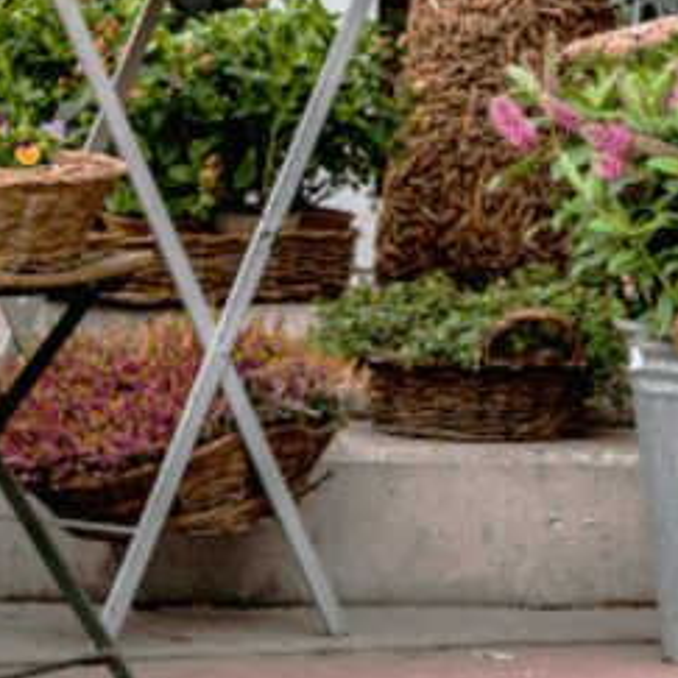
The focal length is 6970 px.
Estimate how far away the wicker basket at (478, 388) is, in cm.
1225.0
